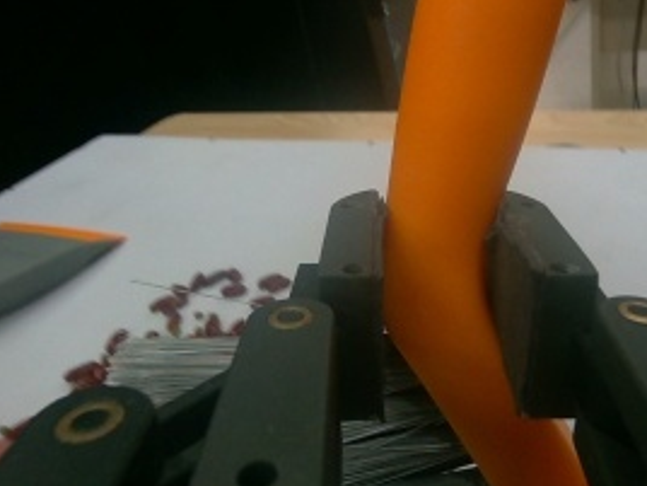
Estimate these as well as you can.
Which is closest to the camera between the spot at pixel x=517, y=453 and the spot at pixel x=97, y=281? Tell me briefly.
the spot at pixel x=517, y=453

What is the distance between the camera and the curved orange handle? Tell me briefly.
The curved orange handle sits about 8.4 cm away.

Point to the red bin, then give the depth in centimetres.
This photo doesn't show any red bin.

